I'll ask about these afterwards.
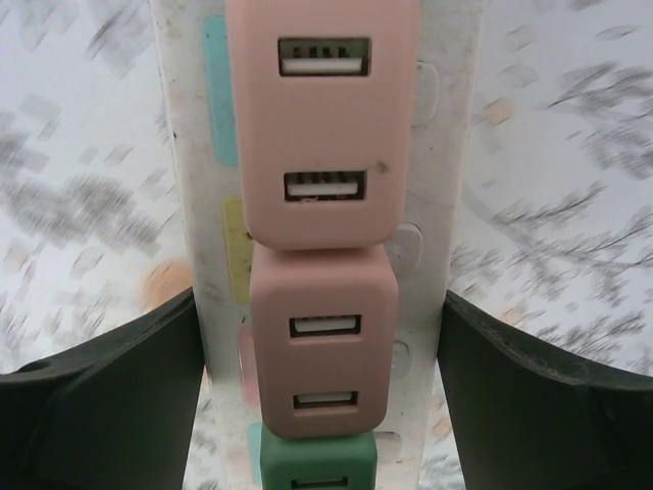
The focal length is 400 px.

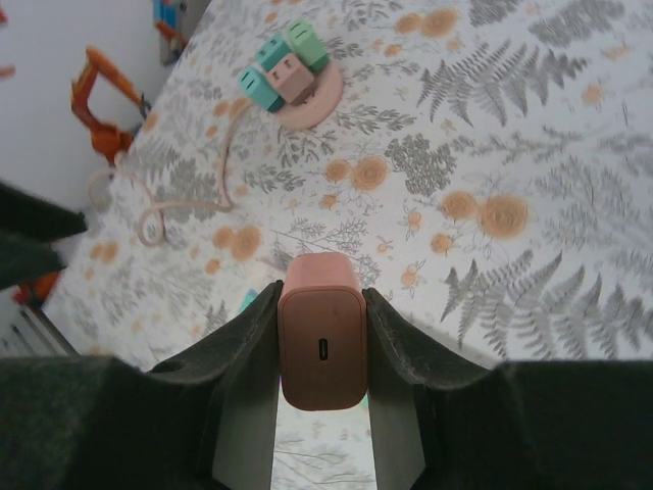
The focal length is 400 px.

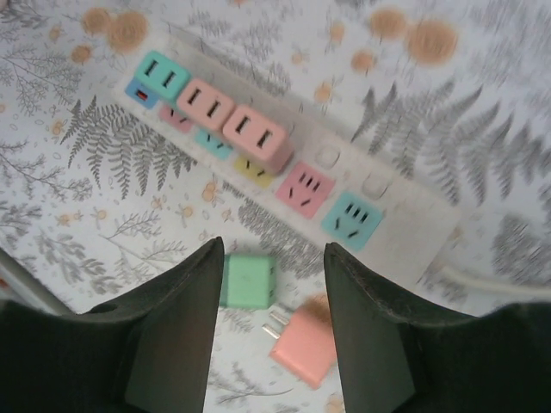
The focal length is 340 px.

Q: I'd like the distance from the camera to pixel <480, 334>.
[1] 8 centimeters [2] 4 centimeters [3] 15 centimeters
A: 2
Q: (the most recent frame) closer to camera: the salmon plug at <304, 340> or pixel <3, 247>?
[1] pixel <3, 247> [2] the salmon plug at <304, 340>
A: 2
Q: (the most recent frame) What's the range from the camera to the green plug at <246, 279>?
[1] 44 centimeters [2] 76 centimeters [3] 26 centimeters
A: 3
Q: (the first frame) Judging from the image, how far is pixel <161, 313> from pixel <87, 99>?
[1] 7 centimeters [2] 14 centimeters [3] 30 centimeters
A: 1
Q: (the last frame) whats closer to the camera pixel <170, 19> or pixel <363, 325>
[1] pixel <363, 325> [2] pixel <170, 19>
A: 1
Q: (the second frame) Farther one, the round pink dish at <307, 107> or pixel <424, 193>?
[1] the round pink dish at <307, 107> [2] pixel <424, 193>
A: 1
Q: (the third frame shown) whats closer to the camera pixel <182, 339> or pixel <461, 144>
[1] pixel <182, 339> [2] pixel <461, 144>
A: 1
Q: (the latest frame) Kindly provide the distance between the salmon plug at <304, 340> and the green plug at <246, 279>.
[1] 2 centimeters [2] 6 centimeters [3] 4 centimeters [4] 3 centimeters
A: 2
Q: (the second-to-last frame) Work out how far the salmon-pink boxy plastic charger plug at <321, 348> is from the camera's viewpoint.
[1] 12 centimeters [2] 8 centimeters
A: 1
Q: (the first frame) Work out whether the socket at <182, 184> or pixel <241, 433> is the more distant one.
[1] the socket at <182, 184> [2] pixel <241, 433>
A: 2
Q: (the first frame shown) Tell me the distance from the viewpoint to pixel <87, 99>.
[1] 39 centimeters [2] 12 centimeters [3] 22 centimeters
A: 2
